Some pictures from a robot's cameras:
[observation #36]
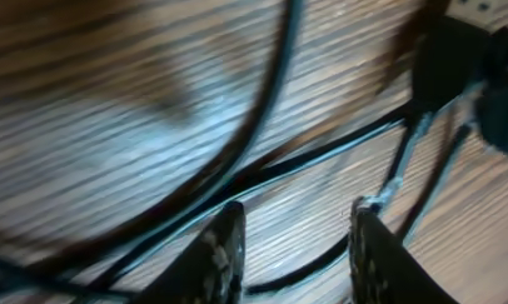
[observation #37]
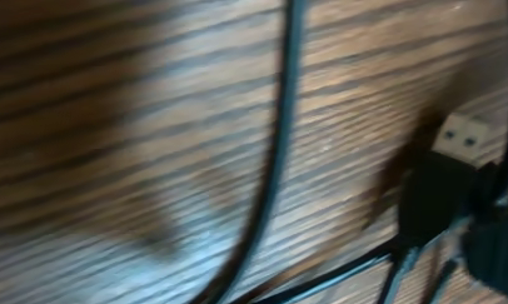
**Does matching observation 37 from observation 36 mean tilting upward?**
yes

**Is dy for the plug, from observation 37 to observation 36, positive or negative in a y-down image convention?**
negative

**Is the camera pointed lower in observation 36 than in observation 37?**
yes

